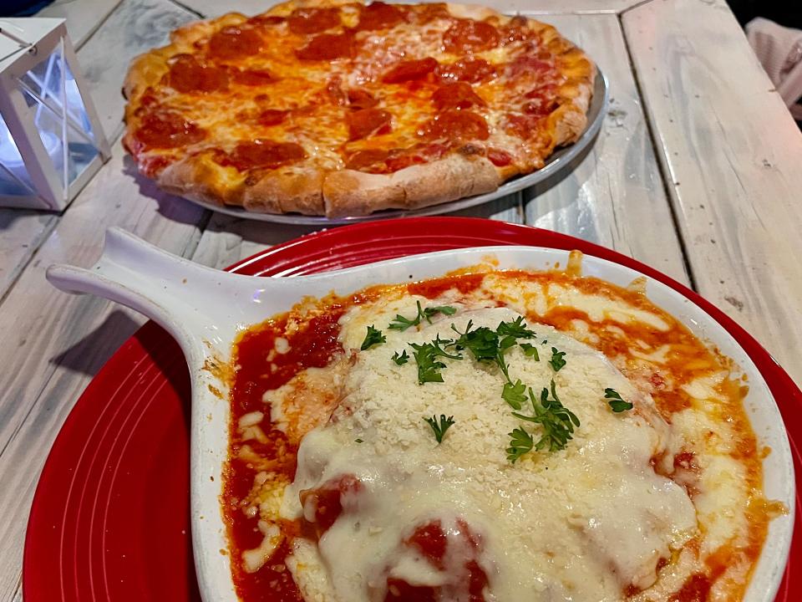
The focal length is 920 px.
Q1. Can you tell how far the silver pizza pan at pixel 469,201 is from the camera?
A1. 54.0 centimeters

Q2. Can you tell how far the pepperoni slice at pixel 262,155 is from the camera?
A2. 58.1 centimeters

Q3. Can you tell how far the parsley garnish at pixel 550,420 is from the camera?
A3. 37.1 centimeters

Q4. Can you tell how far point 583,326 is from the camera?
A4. 43.3 centimeters

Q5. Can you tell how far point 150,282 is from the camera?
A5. 44.1 centimeters

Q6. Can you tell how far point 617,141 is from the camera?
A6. 63.1 centimeters

